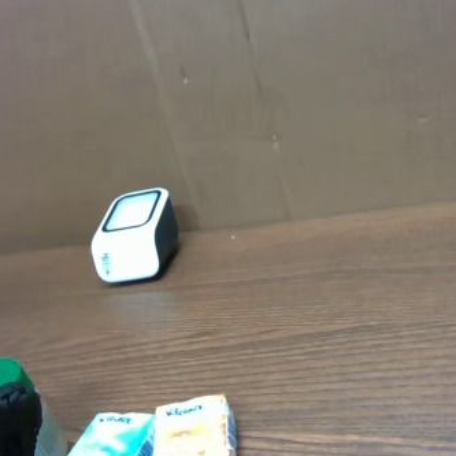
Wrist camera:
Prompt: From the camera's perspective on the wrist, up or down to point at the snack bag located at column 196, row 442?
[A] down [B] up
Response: A

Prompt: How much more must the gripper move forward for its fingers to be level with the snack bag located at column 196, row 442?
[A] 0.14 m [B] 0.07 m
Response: A

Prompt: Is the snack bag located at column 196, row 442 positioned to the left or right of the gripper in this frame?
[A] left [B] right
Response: A

